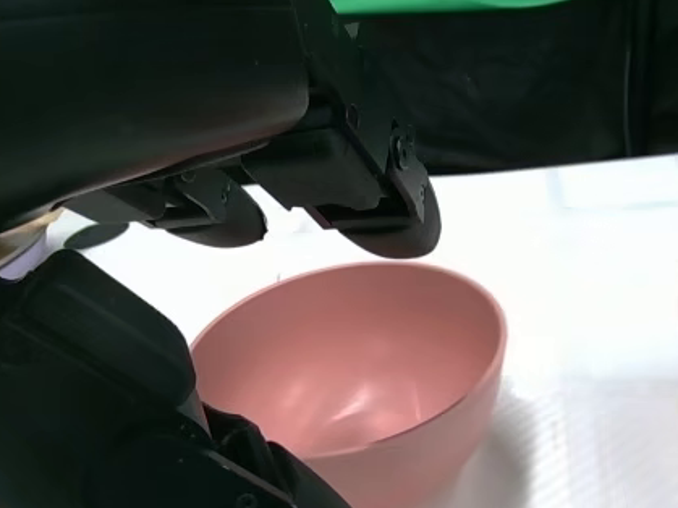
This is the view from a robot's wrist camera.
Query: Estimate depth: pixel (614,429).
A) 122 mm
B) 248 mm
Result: B)
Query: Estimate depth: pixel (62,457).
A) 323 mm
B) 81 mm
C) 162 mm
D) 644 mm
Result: B)
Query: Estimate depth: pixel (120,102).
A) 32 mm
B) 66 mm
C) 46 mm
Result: B)
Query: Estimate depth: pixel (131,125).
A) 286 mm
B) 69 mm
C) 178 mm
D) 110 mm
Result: B)
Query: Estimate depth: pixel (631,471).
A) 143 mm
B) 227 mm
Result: B)
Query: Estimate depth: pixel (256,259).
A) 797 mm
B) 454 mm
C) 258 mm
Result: B)
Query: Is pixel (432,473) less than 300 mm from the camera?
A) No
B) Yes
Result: B)
